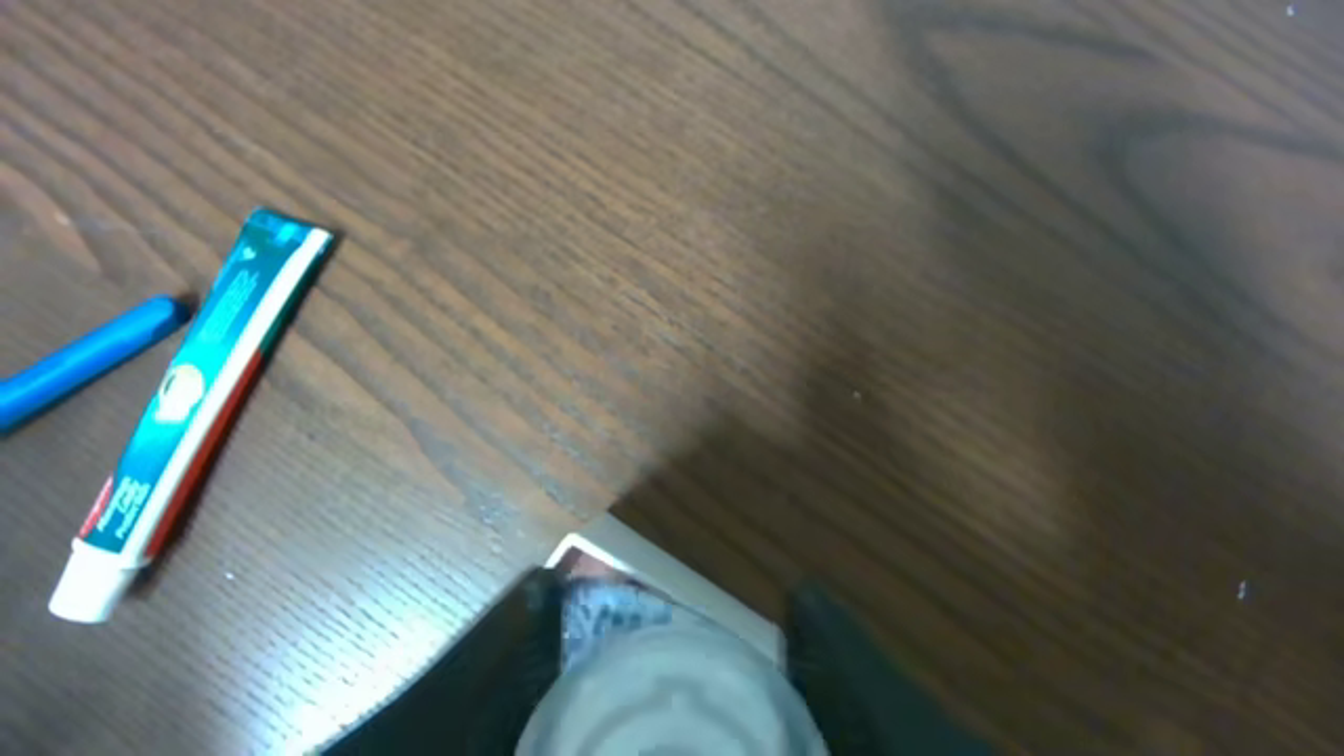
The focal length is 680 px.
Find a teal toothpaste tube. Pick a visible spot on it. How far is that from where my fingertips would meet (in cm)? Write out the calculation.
Where the fingertips would meet: at (664, 625), depth ≈ 9.5 cm
Teal toothpaste tube: at (282, 244), depth ≈ 24.0 cm
Forward = object depth − fingertip depth = 24.0 − 9.5 = 14.5 cm
Right of the fingertips ≈ -13.6 cm
Down from the fingertips ≈ -8.1 cm
Distance = √(forward² + right² + down²) = √(14.5² + (-13.6)² + (-8.1)²) = 21.5 cm
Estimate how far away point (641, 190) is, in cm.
25.4
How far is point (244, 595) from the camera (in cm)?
23.0
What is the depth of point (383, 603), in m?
0.23
